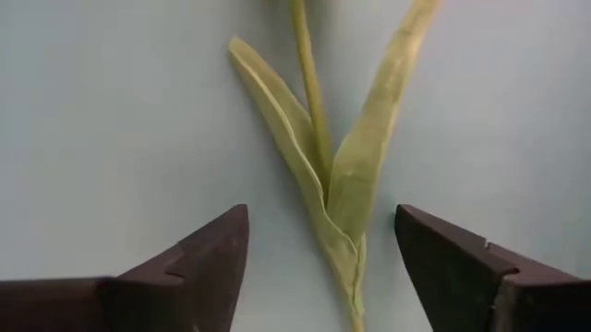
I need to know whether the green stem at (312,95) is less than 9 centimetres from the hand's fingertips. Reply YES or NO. YES
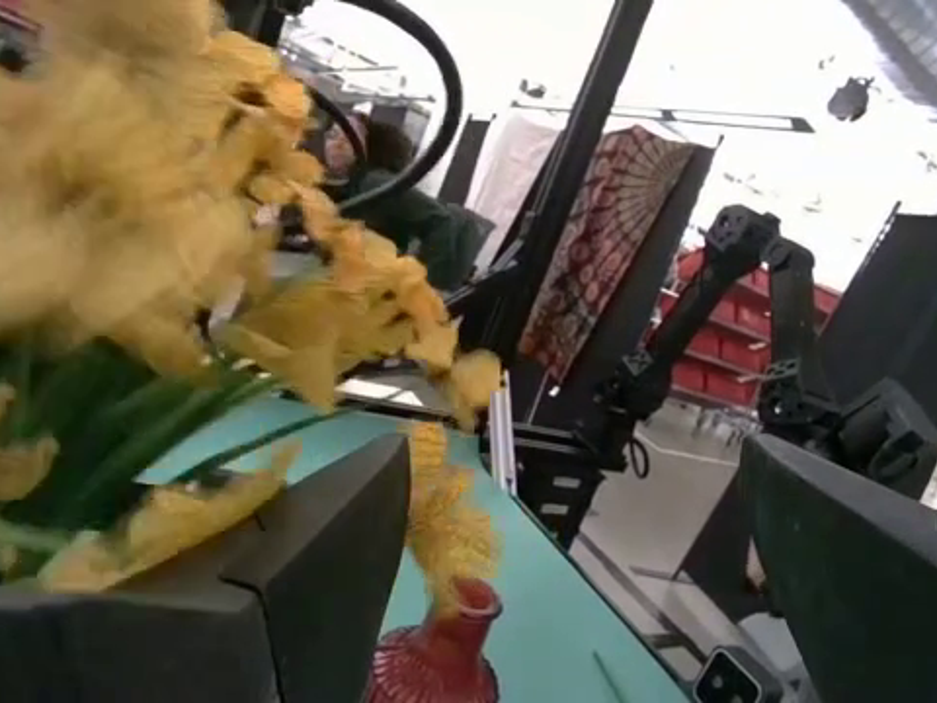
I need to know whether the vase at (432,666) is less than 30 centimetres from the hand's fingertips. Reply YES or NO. YES
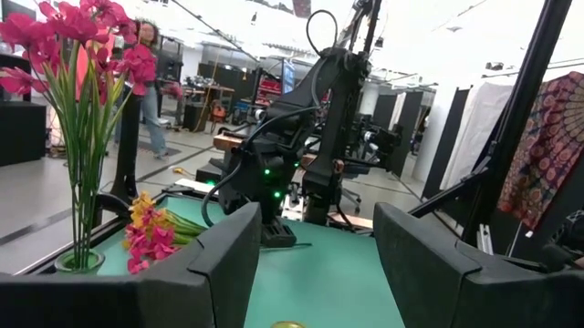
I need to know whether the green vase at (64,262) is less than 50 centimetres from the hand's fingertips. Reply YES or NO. YES
